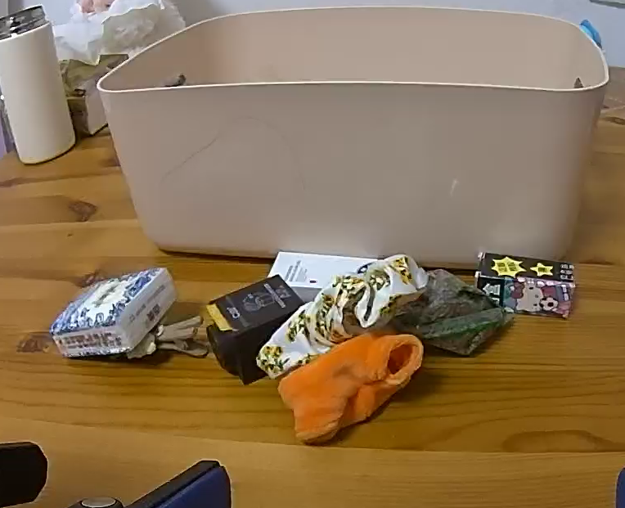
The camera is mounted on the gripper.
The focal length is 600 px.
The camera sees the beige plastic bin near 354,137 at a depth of 30.2 cm.
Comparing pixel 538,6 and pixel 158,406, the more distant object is pixel 538,6.
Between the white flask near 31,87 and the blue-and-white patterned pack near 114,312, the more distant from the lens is the white flask.
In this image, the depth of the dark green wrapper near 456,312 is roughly 28.2 cm.
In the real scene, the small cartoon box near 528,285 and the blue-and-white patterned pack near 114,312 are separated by 21.0 cm, point to point.
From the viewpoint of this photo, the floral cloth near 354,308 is 25.4 cm away.
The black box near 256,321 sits 28.3 cm from the camera.
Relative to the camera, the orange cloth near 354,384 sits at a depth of 25.2 cm.
